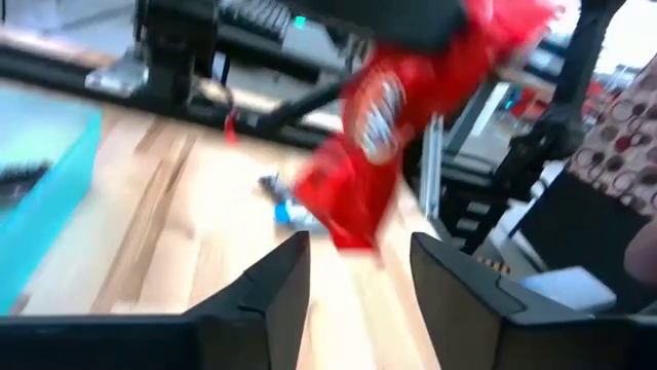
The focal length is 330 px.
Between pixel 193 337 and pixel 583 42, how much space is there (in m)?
0.759

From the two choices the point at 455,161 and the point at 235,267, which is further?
the point at 455,161

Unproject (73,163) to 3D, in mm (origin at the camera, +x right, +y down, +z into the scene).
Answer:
(-178, -17, 227)

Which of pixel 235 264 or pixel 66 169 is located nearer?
pixel 66 169

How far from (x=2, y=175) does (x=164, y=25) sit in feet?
0.721

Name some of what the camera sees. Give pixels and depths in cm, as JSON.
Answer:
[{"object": "red candy", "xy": [375, 134], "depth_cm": 10.1}]

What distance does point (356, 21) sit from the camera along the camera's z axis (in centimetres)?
8.7

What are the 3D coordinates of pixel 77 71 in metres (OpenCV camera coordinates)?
(-0.324, -0.148, 0.419)

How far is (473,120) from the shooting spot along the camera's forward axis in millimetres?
2167

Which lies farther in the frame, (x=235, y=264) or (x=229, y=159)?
(x=229, y=159)

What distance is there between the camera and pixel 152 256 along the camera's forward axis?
0.822ft

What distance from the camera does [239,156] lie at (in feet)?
1.363

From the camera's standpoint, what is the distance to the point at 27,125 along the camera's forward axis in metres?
0.266

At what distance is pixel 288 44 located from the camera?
2.533 feet

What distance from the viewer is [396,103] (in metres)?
0.097

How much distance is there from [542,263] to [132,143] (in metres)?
2.404

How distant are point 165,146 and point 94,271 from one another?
0.187 meters

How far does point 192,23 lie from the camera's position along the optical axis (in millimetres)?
373
